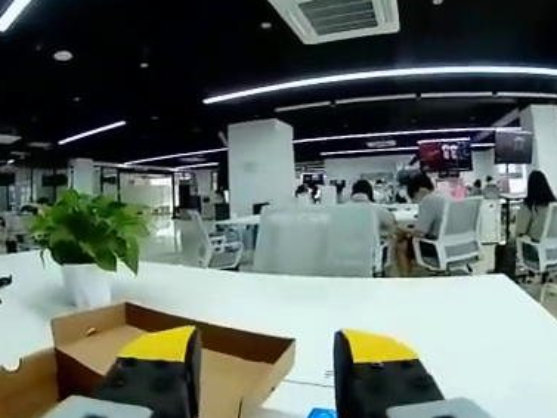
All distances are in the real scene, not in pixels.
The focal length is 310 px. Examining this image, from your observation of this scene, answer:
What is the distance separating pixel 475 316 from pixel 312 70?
3573 mm

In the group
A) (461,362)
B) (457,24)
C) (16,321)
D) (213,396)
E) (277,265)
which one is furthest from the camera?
(457,24)

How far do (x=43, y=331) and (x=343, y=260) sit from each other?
94.7 cm

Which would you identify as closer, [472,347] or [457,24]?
[472,347]

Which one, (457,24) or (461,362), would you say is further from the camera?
(457,24)

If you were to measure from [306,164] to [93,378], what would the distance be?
464.0cm

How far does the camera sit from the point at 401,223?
9.506 ft

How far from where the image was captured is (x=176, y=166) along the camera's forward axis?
4.749 m

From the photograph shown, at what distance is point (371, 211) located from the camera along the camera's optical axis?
1097 millimetres

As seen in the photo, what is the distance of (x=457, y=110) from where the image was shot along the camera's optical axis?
4.683 metres

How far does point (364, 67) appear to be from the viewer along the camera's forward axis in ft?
11.396

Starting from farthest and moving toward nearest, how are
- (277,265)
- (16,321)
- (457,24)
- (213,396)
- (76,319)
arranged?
(457,24), (277,265), (16,321), (76,319), (213,396)

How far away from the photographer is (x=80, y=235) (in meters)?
0.670

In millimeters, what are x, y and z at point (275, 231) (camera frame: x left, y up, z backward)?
(10, -86, -1201)

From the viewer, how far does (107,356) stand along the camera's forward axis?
33.1cm

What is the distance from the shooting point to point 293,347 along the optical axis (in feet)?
1.155

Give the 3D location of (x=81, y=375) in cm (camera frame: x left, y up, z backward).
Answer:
(24.1, -21.6, -29.2)

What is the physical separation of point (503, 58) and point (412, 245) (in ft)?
9.161

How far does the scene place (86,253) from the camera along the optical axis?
0.677 meters

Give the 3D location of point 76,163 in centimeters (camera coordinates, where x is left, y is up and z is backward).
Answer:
(349.0, 75.8, -452.4)

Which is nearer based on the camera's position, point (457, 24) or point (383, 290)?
point (383, 290)

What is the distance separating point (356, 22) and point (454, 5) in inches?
39.42

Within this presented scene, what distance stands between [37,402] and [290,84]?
4066mm
